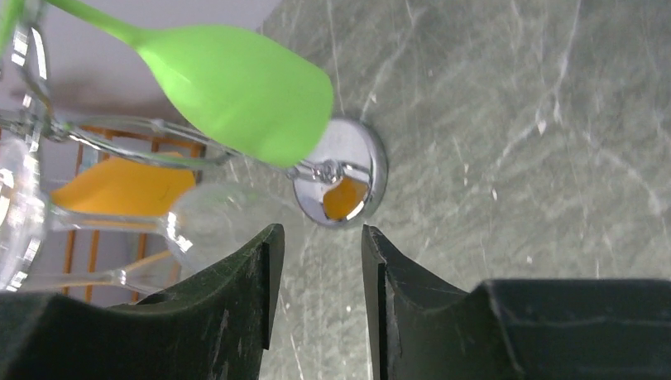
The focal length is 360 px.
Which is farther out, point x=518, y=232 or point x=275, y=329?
point x=275, y=329
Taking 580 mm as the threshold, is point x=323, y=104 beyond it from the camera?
Nope.
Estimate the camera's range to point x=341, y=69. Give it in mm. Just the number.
485
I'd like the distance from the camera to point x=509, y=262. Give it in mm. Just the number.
339
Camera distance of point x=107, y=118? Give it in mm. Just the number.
714
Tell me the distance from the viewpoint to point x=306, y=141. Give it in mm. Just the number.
244
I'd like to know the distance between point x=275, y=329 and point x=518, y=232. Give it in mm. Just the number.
370
